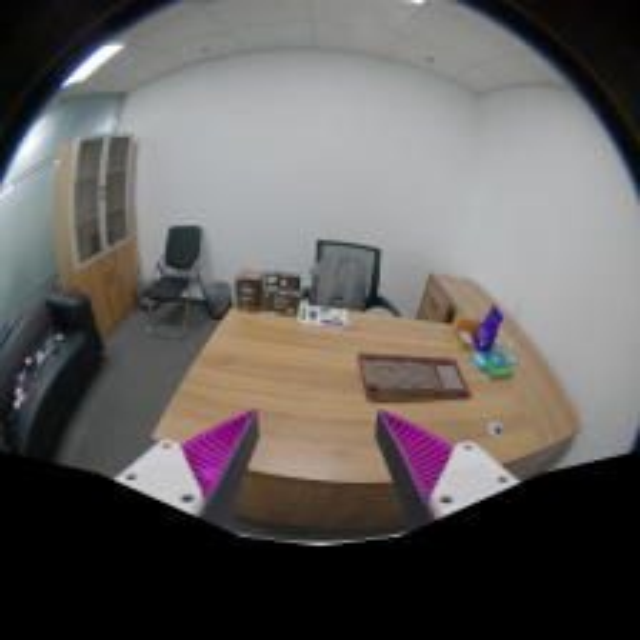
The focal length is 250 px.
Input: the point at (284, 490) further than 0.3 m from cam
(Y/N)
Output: Y
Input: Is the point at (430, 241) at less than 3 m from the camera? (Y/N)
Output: Y
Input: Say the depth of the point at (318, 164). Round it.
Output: 1.6 m
